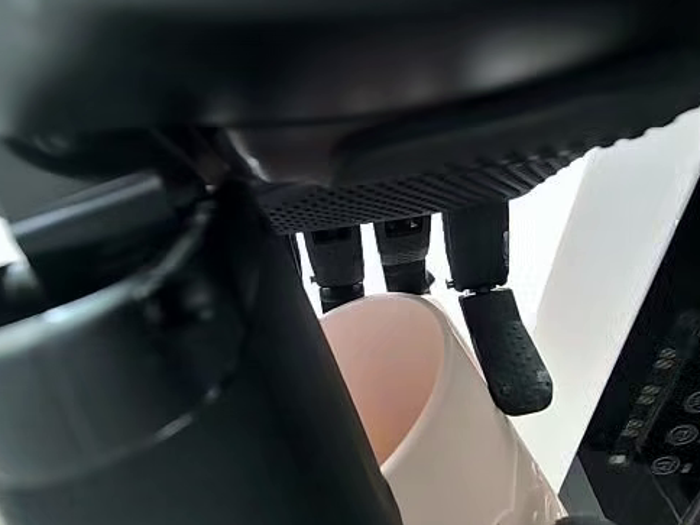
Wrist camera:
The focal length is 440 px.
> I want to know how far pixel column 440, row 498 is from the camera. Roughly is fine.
10 cm.
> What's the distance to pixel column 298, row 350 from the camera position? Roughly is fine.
7 cm.
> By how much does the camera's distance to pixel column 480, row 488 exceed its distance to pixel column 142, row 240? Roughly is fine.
5 cm.
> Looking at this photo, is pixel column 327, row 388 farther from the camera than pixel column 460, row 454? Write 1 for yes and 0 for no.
0
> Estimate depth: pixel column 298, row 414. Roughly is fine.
7 cm.
